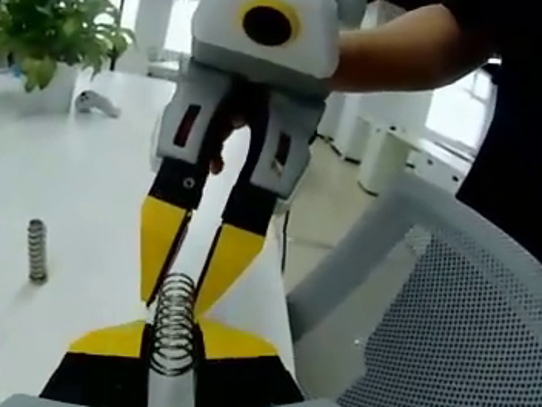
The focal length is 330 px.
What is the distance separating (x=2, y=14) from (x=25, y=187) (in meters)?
0.513

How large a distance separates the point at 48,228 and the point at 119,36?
637 millimetres

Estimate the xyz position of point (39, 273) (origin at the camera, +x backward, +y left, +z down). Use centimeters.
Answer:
(-20.9, 18.1, 6.3)

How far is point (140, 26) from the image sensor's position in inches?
161.67

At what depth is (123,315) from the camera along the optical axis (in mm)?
223

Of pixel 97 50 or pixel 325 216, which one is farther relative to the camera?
pixel 325 216

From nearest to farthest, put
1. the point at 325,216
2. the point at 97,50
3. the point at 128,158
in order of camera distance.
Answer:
the point at 128,158 → the point at 97,50 → the point at 325,216

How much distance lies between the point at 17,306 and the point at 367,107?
16.330ft

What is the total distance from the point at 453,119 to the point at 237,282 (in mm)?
4657

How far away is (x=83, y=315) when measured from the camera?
0.671ft

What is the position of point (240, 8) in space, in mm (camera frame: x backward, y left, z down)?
(-126, 9, -86)

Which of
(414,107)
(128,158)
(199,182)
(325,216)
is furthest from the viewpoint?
(414,107)

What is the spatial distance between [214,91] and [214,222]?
0.843 feet

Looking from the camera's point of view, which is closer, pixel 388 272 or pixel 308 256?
pixel 388 272

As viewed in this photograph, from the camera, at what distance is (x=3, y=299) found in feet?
0.579

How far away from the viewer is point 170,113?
0.511ft

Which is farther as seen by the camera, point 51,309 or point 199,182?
point 51,309

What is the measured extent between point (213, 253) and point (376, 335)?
0.193 meters

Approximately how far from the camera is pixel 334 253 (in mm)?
310

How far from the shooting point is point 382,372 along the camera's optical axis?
229mm

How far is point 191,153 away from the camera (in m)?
0.153

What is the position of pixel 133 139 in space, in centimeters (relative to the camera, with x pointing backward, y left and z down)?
(-59.5, 27.1, -12.7)

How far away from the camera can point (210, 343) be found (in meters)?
0.092
